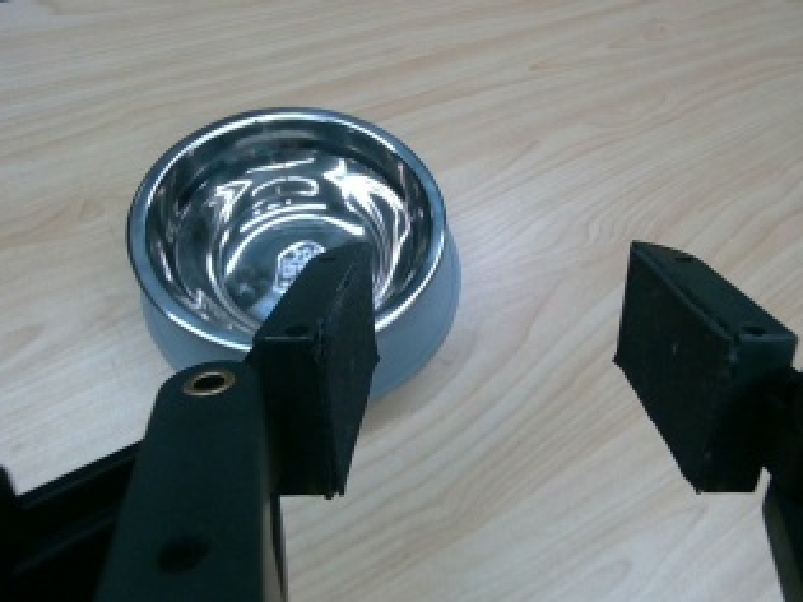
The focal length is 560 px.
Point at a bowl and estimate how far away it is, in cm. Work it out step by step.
Location: (284, 184)
Edge pixels: (128, 221), (456, 268)
Apparent size = √((456 - 128)² + (268 - 221)²) = 331 px
Actual size ≈ 15.5 cm
Distance from the camera = focal length × actual size / apparent size = 560 × 15.5 / 331 = 26.2 cm
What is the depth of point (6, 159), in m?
0.298
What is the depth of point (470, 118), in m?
0.367
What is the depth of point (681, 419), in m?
0.091
